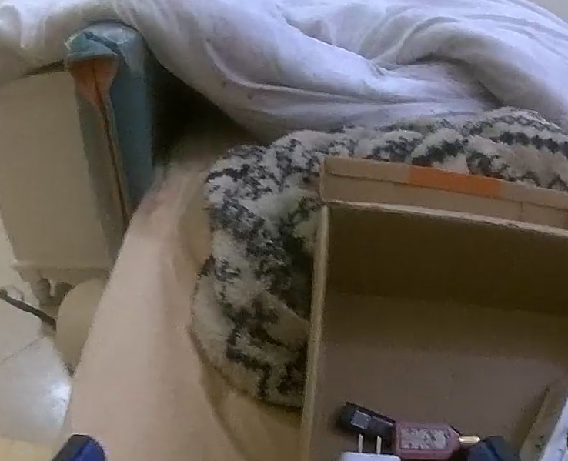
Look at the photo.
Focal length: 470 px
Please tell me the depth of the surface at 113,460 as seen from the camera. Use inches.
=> 11.6 inches
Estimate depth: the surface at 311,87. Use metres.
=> 0.608 metres
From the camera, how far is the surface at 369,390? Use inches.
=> 12.9 inches
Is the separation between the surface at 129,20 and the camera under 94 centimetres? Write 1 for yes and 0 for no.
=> 1
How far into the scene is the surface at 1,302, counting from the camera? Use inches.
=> 42.7 inches
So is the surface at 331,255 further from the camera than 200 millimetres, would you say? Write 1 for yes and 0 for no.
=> 1
